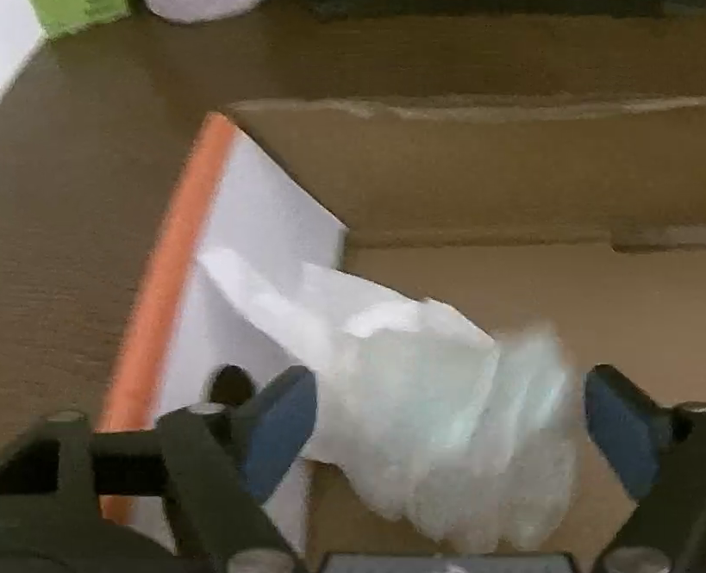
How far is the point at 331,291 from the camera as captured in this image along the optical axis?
0.209 meters

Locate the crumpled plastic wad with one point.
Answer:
[484, 419]

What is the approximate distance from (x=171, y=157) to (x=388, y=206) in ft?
0.453

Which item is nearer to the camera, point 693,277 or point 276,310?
point 276,310

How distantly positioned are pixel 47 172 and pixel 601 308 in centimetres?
29.1

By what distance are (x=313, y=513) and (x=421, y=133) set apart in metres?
0.126

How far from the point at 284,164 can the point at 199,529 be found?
168mm

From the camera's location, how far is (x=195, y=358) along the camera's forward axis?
0.169 m

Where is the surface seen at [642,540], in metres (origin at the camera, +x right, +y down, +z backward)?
(0.031, 0.029, -0.062)

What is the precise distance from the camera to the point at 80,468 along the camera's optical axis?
8.5 centimetres

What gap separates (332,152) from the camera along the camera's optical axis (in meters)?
0.215

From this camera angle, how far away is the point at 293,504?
0.610 feet

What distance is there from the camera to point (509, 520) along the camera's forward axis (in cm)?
14.0

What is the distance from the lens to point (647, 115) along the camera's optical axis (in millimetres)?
184

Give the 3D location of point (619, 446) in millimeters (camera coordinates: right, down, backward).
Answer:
(50, 32, -113)

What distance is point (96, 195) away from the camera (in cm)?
30.8

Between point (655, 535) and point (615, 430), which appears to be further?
point (615, 430)

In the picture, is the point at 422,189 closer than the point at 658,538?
No
